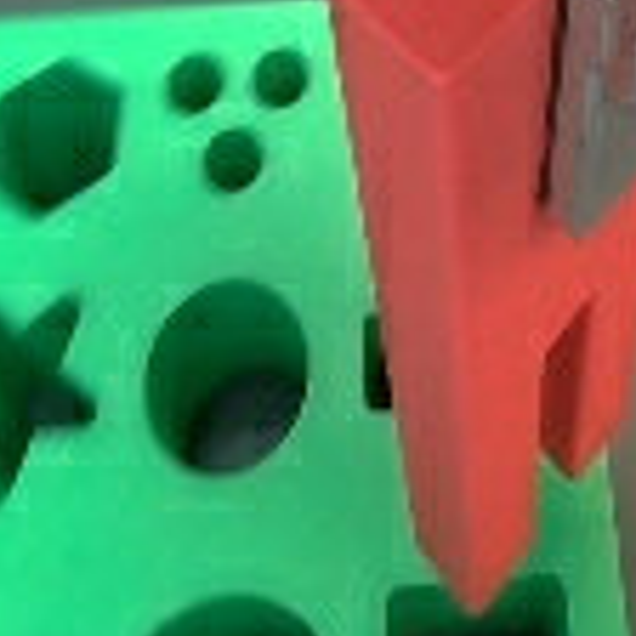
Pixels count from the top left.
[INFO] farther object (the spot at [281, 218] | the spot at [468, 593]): The spot at [281, 218]
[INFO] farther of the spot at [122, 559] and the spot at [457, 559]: The spot at [122, 559]
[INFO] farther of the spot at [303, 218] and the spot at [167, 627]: The spot at [303, 218]
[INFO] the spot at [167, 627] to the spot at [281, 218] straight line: 0.106 m
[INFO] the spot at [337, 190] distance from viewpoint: 0.312 m
